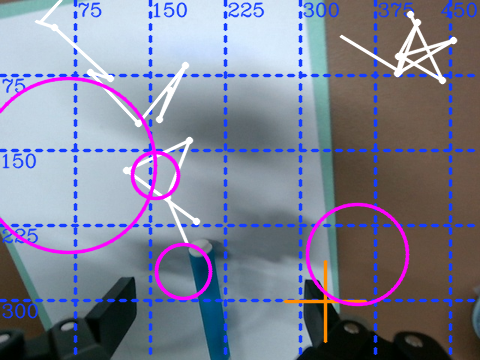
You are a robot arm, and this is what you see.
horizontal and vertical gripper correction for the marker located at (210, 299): left: 1.0 centimeters; down: 2.3 centimeters
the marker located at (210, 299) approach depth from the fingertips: 2.8 centimeters
